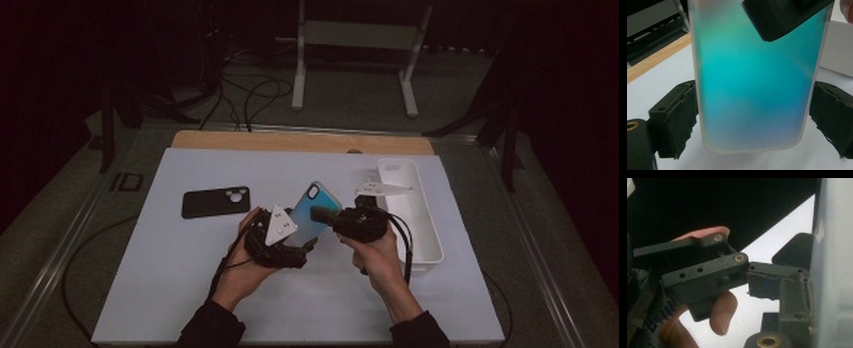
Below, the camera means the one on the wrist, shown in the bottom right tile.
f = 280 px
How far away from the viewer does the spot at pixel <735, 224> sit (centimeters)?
109.8cm
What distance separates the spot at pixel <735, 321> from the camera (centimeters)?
39.3cm
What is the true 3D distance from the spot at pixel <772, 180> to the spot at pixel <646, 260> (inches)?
41.3in
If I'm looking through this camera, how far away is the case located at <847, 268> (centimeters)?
5.3cm
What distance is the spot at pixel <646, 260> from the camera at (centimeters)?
16.7cm
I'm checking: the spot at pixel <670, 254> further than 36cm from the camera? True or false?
false
